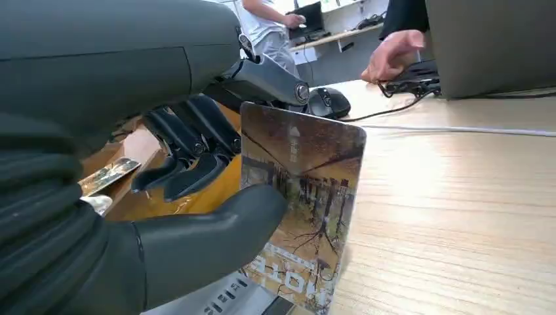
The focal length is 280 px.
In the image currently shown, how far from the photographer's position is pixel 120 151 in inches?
12.89

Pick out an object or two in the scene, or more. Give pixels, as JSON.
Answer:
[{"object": "card", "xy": [302, 210]}]
